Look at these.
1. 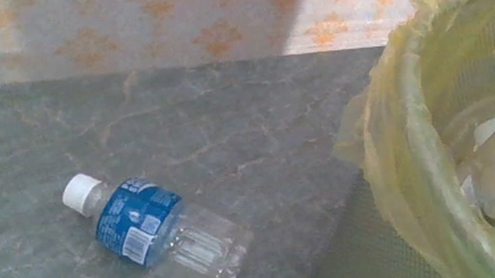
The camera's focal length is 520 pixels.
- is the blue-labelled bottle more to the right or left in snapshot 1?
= left
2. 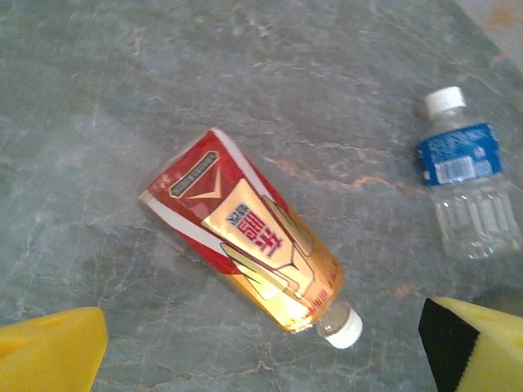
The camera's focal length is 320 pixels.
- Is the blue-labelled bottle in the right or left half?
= right
